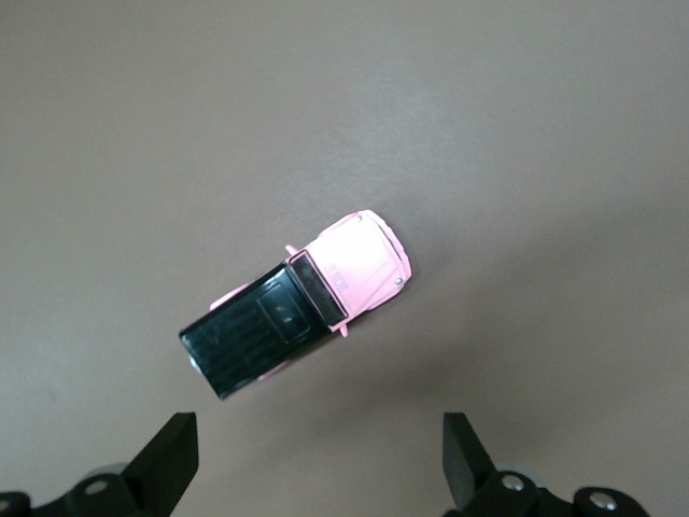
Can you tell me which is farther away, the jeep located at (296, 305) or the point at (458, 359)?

point at (458, 359)

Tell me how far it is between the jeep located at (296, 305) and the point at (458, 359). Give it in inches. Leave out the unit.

4.1

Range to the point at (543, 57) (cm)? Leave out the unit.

22.7

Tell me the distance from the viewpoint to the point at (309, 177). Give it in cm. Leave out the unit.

24.9

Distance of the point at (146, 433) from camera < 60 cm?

yes

